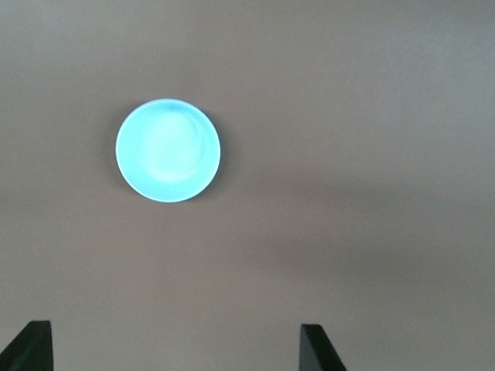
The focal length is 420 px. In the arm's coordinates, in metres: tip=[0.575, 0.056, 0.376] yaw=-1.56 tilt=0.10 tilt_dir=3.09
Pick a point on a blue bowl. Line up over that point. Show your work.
Blue bowl: at (167, 145)
Going straight down, the gripper lands at: (197, 164)
Offset right in the picture ≈ -0.037 m
Offset up in the picture ≈ 0.024 m
Picture right, in the arm's axes = (cos(yaw), sin(yaw)) = (cos(-1.56), sin(-1.56)) = (0.011, -1.000)
Picture up, in the arm's axes = (-sin(yaw), cos(yaw)) = (1.000, 0.011)
Move = offset right · picture right + offset up · picture up = -0.037 · (0.011, -1.000) + 0.024 · (1.000, 0.011) = (0.024, 0.037) m
Target = tip + move = (0.575, 0.056) + (0.024, 0.037) = (0.599, 0.093) m
Distance to move = √(0.024² + 0.037²) = 0.044 m
Lined up to begin with (within 0.02 m)? 0.044 ≥ 0.02, so no
